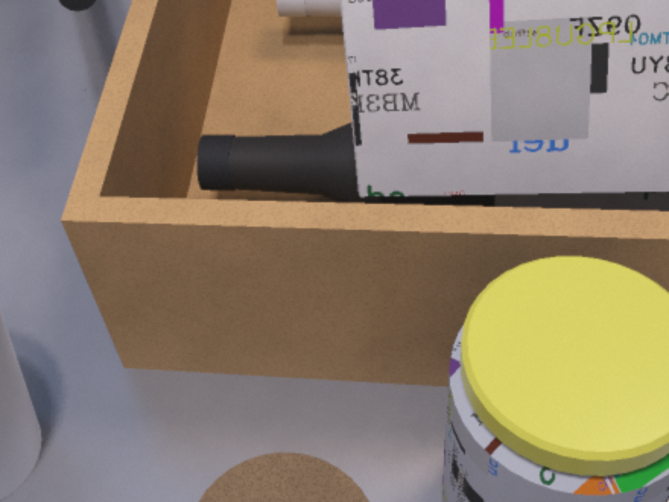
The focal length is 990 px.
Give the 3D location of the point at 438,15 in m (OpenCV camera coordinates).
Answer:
(0.040, -0.091, 0.387)

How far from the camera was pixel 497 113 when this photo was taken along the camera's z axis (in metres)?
0.407

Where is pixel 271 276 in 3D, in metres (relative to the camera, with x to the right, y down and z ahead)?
(-0.027, 0.011, 0.425)

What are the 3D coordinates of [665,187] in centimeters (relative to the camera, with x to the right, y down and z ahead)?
(13.3, -2.6, 41.6)

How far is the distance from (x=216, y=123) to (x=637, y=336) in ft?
1.072

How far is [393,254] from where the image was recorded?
406 millimetres

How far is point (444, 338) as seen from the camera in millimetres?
452

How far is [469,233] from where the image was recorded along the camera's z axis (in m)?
0.391

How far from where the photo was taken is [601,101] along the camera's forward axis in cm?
39.9

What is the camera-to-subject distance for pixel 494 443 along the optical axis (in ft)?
1.115

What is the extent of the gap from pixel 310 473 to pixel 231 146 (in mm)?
171

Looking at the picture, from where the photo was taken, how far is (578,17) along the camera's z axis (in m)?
0.381

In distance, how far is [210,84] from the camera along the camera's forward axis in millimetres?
615

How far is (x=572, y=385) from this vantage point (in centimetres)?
33.2
